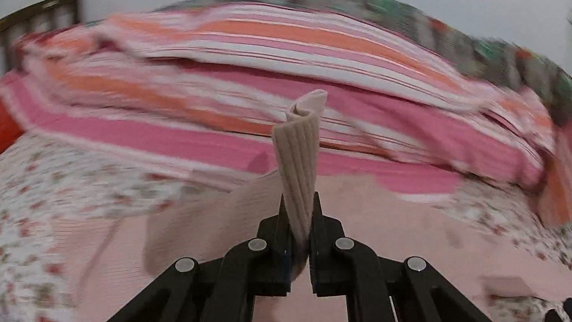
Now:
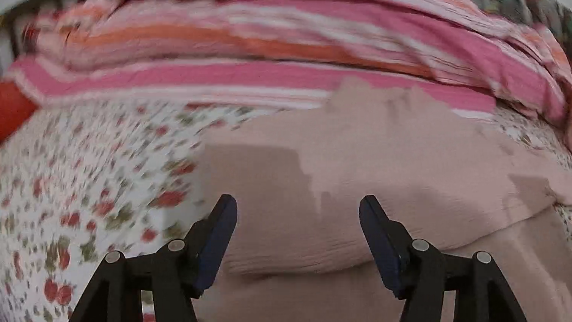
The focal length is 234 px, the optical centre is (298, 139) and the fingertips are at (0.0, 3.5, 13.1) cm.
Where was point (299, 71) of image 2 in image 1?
[252, 148]
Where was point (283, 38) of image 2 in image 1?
[237, 115]
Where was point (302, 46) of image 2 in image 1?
[256, 124]
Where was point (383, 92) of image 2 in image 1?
[328, 181]
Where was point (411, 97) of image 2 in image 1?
[357, 186]
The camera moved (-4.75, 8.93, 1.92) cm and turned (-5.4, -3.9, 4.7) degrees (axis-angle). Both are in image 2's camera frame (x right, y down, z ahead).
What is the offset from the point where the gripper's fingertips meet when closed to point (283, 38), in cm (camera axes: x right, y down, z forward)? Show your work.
Same point in image 1: (237, 115)
Lens distortion: too large to triangulate
Depth ≈ 32.5 cm
Right of the camera ≈ -2.2 cm
Down from the camera ≈ -15.1 cm
From the fingertips = (right, down, depth) - fingertips = (-2.2, -15.1, 32.5) - (0.0, 3.5, 13.1) = (-2.2, -18.6, 19.4) cm
Between the fingers? no
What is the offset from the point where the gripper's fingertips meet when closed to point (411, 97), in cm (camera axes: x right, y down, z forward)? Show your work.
Same point in image 1: (357, 186)
Lens distortion: too large to triangulate
Depth ≈ 29.6 cm
Right of the camera ≈ 15.8 cm
Down from the camera ≈ -6.0 cm
From the fingertips = (right, down, depth) - fingertips = (15.8, -6.0, 29.6) - (0.0, 3.5, 13.1) = (15.8, -9.5, 16.5) cm
Between the fingers? no
